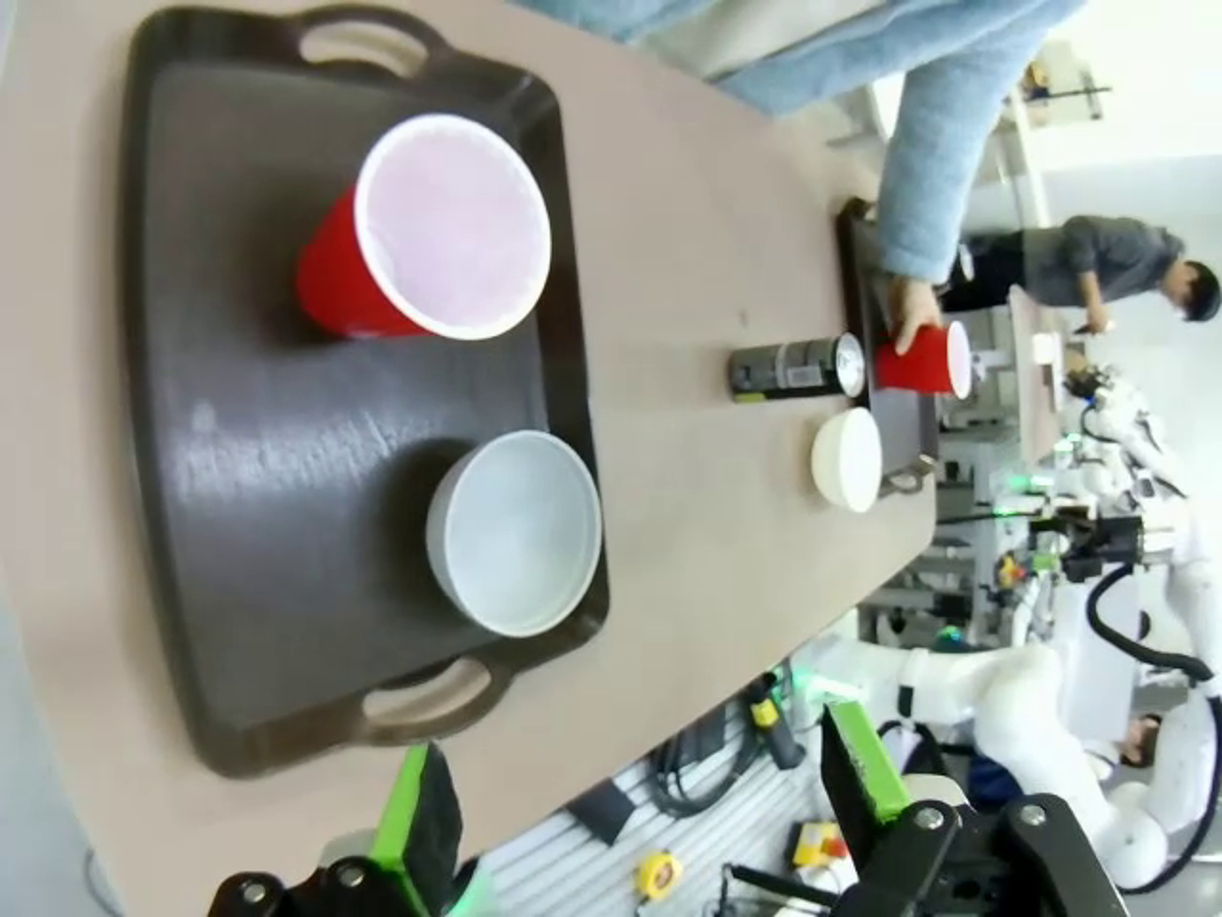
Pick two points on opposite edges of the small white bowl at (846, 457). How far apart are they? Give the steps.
True size ~ 11.1 cm
Edges: (846, 411), (846, 507)
Size in the image = 507 - 411 = 96 px
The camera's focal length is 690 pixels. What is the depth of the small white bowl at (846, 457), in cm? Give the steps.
Depth = focal length * true size / size in the image = 690 * 11.1 / 96 = 79.8 cm
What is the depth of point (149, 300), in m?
0.27
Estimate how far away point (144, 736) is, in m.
0.28
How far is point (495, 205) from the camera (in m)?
0.31
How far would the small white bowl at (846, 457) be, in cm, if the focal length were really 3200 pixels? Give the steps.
Depth = focal length * true size / size in the image = 3200 * 11.1 / 96 = 370.0 cm
